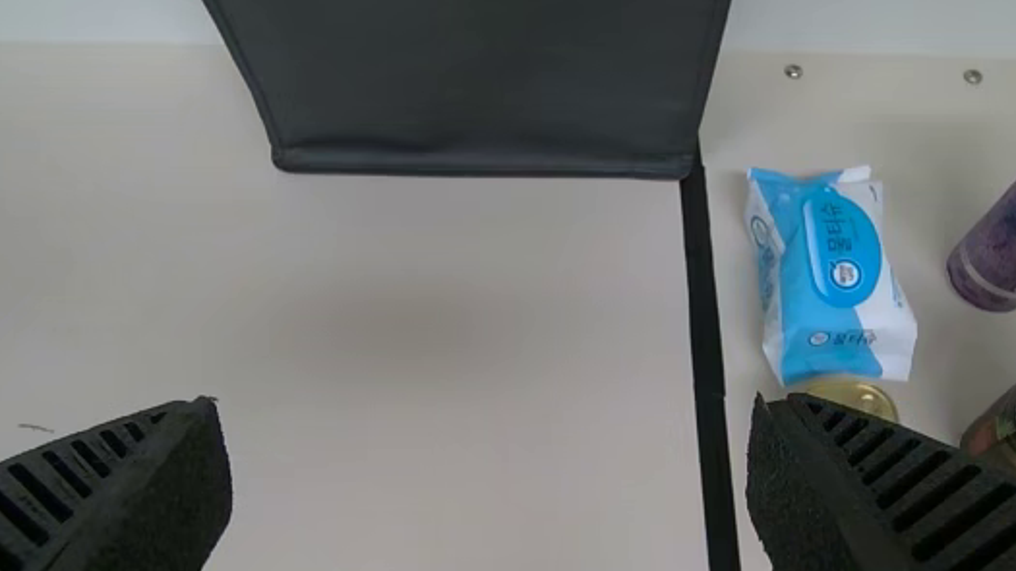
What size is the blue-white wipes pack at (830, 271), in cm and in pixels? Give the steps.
True size ≈ 12.8 cm
Edge pixels: (817, 177), (846, 375)
Size in pixels = √((846 - 817)² + (375 - 177)²) = 200 px
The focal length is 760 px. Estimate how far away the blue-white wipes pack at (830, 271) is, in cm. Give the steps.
Distance = focal length × true size / size in pixels = 760 × 12.8 / 200 = 48.6 cm
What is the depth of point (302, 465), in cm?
45.0
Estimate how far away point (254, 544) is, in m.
0.430
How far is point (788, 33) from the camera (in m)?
0.586
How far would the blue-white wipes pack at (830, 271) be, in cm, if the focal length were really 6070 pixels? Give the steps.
Distance = focal length × true size / size in pixels = 6070 × 12.8 / 200 = 388.5 cm
